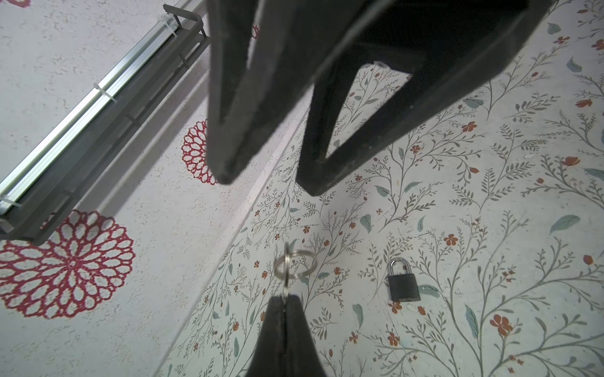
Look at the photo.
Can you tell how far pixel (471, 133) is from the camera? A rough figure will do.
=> Around 13 in.
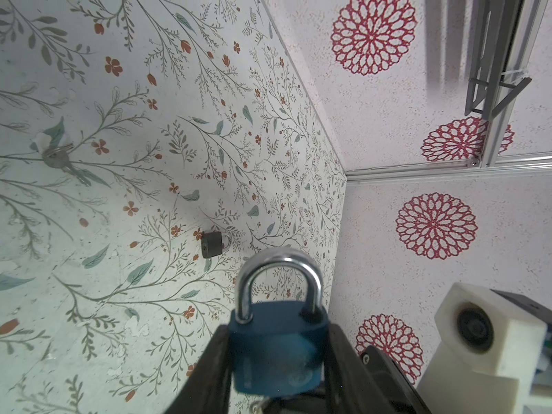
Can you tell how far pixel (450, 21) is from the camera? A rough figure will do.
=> Around 17 in.
